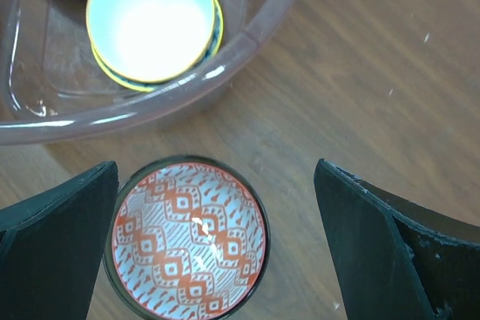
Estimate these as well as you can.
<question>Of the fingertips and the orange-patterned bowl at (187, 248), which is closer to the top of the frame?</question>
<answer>the fingertips</answer>
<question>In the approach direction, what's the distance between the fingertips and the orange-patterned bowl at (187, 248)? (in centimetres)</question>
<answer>approximately 3.0cm</answer>
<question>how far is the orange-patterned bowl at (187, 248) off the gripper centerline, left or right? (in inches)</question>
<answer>1.0in to the left</answer>
